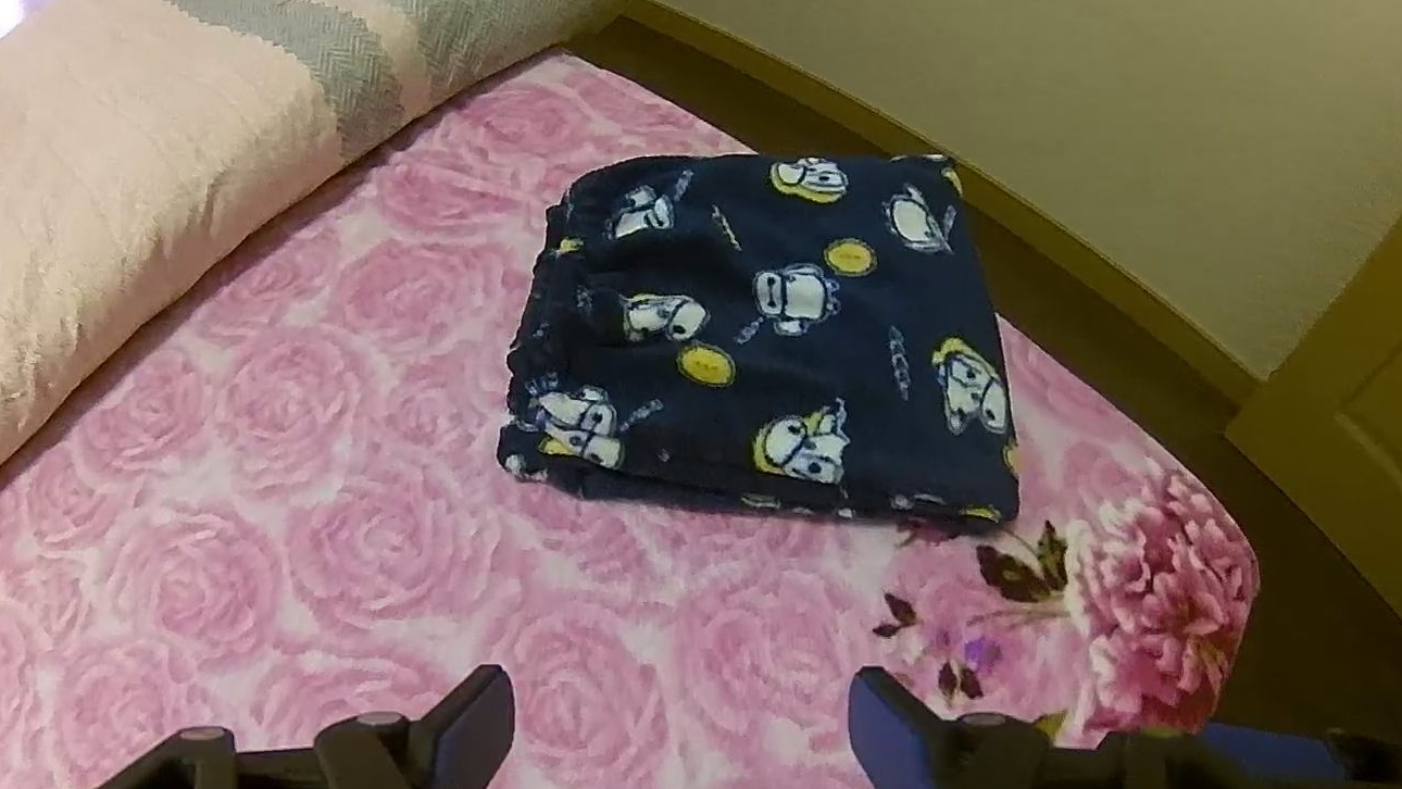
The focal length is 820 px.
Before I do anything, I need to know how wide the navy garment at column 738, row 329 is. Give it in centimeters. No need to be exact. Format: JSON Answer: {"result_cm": 30}
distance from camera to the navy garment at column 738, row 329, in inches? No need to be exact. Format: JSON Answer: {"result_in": 20}
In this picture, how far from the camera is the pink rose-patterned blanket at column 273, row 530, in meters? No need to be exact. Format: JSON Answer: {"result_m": 0.49}
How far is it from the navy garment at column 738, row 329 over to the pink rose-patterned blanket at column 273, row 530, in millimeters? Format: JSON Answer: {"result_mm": 332}
